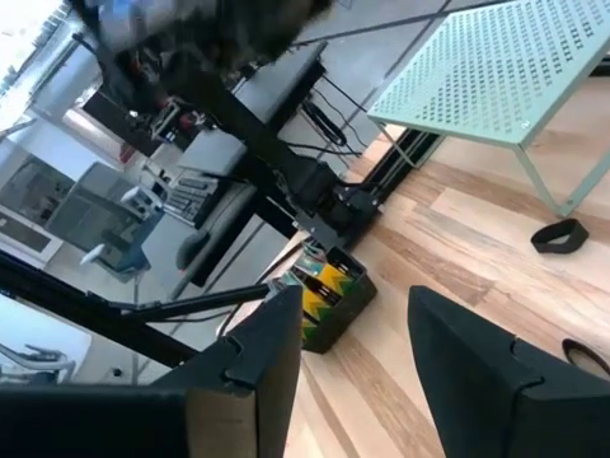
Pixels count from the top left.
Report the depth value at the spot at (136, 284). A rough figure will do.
337 cm or so.

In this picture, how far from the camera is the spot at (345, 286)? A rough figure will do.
59 cm or so.

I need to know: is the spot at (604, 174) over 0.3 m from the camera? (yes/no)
Yes

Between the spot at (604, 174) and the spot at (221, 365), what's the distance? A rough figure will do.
My estimate is 54 cm.

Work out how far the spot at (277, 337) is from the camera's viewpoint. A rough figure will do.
Approximately 7 cm.

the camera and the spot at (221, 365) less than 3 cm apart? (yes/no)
No

